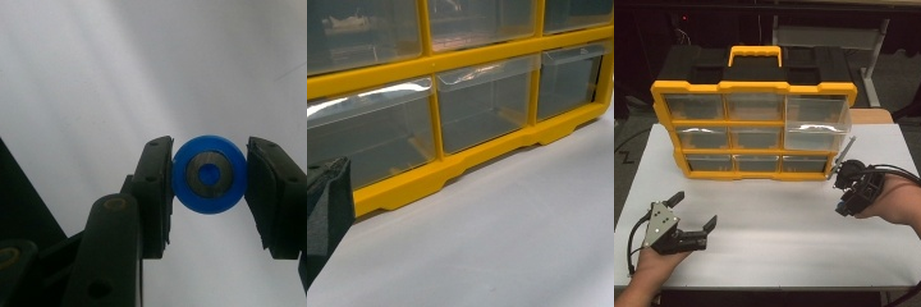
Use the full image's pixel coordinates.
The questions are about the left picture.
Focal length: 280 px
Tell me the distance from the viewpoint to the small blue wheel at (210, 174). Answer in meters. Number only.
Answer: 0.087
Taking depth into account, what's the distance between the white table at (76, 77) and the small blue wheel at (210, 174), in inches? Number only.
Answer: 6.6
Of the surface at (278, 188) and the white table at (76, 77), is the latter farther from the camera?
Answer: Yes.
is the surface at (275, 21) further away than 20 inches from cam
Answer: No.
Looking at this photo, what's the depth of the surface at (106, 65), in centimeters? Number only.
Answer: 21.9
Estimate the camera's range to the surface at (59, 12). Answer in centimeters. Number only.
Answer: 21.7
